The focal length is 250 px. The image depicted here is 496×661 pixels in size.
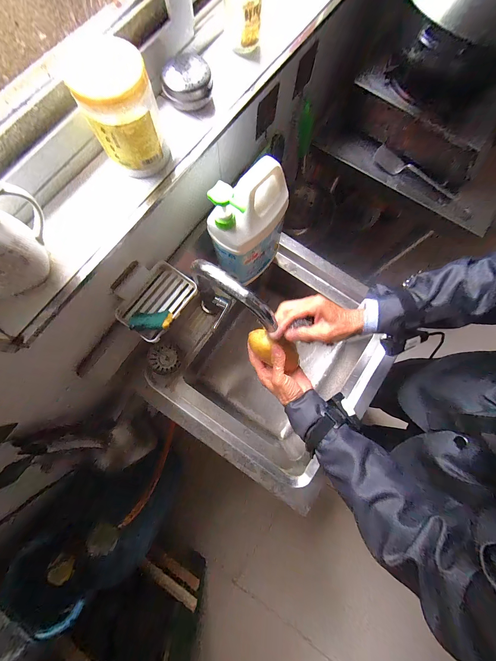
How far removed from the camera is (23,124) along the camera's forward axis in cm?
27.8

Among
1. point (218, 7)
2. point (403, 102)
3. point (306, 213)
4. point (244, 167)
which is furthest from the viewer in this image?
point (306, 213)

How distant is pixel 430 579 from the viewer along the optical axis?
254 mm

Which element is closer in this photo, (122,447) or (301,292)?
(122,447)

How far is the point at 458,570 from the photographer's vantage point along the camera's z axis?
240 mm

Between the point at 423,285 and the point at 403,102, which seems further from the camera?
the point at 403,102

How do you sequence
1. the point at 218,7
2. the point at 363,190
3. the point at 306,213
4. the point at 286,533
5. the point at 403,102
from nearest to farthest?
the point at 218,7 < the point at 403,102 < the point at 363,190 < the point at 306,213 < the point at 286,533

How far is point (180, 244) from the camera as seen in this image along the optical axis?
48.3cm

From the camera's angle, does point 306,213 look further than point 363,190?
Yes

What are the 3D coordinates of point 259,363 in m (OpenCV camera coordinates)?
(0.022, 0.063, 0.472)

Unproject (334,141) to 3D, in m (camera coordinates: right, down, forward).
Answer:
(0.225, -0.493, 0.642)

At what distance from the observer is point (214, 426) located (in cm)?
51.8

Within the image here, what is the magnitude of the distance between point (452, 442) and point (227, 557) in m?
1.295

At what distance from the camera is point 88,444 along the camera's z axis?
1.663ft

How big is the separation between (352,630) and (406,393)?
1566 millimetres

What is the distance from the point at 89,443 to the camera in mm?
510

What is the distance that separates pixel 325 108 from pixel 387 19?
16.9 centimetres

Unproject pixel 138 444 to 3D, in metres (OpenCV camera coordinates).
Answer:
(-0.268, 0.277, 0.599)

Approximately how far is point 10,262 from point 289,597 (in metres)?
1.785

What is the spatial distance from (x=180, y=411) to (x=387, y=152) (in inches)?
32.21

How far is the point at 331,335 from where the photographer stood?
388 mm

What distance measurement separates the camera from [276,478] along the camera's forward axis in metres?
0.505

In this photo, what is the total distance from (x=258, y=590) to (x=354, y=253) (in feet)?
5.319
